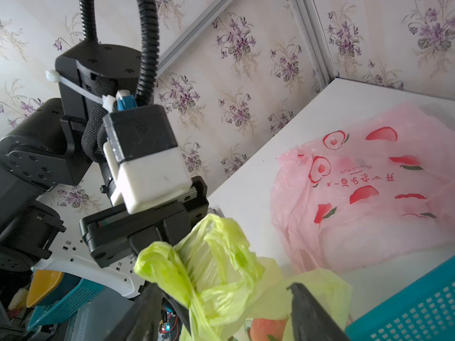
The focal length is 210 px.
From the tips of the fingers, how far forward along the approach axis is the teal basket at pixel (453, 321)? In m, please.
Roughly 0.105 m.
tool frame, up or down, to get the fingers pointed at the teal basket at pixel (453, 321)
Down.
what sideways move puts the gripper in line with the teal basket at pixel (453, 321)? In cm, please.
29.5 cm right.
